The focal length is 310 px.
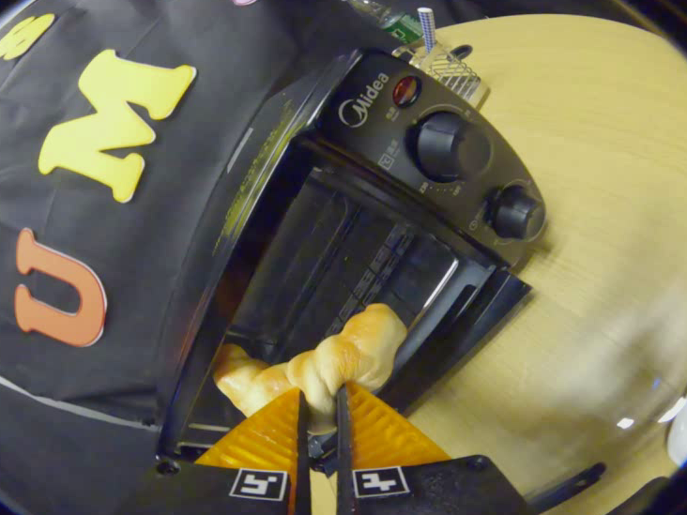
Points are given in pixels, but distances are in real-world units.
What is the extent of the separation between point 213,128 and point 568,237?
1.993ft

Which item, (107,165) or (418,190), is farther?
(107,165)

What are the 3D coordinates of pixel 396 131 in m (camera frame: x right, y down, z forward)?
(0.024, -0.062, 0.119)

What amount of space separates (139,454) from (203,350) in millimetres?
763

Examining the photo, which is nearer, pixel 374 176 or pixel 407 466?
pixel 407 466

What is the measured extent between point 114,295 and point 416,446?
2.281 feet

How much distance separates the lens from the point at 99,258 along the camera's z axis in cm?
50.5

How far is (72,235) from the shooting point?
469 mm

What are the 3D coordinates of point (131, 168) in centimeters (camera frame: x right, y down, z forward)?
(-43.6, -22.1, 49.2)

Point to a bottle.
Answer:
(387,16)

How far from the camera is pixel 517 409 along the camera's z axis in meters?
0.161

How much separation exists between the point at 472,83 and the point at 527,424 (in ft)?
1.274

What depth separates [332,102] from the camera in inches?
4.05

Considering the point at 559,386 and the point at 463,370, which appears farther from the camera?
the point at 463,370

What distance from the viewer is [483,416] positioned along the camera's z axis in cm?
17.8

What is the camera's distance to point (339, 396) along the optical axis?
118 millimetres

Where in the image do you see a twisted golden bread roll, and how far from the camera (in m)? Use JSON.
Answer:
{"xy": [326, 360], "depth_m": 0.130}

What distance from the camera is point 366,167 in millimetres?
122

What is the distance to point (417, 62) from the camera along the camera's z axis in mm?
303
